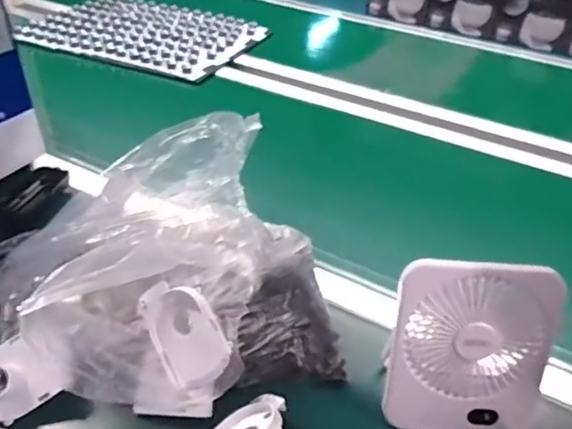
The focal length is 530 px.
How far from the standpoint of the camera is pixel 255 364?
0.494 meters

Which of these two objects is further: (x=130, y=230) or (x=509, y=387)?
(x=130, y=230)

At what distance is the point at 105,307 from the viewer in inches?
20.15

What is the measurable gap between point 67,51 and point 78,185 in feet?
1.573

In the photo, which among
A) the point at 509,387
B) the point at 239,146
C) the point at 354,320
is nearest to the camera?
the point at 509,387

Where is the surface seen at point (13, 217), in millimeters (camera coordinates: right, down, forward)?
(-372, 4, 727)

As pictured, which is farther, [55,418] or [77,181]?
[77,181]

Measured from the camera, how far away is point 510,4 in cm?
124.9

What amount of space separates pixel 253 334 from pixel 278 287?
0.061m

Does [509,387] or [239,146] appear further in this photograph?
[239,146]

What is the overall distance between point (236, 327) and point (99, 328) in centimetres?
12.0

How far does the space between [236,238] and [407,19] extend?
1079 millimetres

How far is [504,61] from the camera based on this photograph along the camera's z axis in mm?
1270

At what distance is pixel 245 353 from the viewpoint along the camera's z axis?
0.488 meters

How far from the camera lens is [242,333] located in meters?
0.492

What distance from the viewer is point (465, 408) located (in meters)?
0.462

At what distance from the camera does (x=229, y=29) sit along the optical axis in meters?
1.239

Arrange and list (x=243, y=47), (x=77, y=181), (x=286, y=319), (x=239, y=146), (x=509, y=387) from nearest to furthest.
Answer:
1. (x=509, y=387)
2. (x=286, y=319)
3. (x=239, y=146)
4. (x=77, y=181)
5. (x=243, y=47)

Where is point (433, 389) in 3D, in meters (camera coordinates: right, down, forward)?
(0.128, 0.150, 0.455)

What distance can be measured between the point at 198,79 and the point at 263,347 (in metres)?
0.693

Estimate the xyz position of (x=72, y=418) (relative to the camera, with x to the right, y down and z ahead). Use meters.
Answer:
(-0.191, 0.183, 0.479)

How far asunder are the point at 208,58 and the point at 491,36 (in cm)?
71.0

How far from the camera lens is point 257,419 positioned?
449 mm
